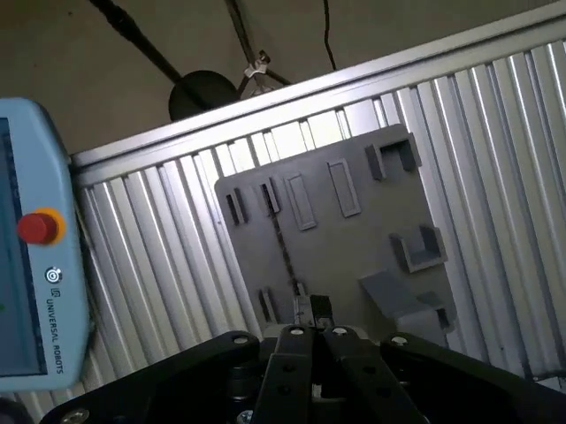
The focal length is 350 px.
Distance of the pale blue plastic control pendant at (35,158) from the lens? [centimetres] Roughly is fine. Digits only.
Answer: 33
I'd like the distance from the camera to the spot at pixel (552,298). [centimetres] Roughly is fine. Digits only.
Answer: 37
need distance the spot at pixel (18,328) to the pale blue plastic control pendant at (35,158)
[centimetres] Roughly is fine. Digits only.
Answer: 17
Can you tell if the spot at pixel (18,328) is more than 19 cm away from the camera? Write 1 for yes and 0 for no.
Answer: 1
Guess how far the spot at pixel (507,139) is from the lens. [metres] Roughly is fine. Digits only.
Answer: 0.36
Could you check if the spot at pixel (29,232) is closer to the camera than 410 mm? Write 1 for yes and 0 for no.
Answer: 1
